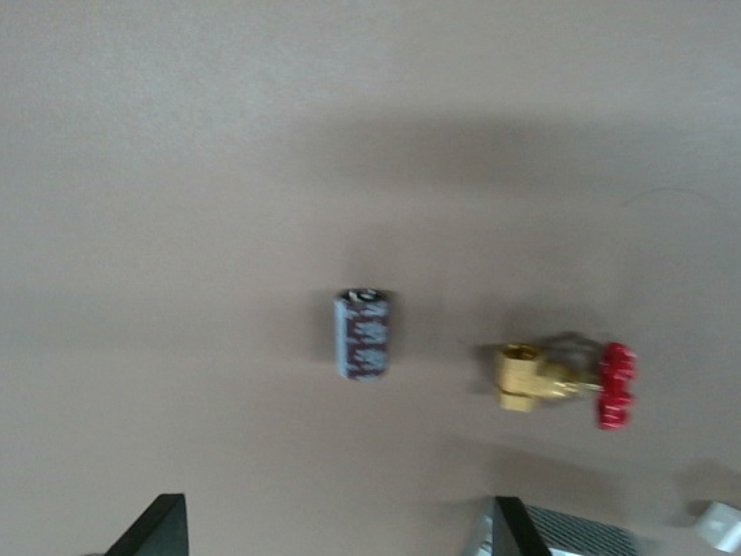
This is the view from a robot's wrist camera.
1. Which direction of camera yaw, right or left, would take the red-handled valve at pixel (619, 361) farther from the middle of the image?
left
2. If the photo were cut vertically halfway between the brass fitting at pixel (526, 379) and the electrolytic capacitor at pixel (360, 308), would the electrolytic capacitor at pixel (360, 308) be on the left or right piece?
left
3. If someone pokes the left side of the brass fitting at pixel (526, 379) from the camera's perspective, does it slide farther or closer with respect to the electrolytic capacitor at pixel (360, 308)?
farther
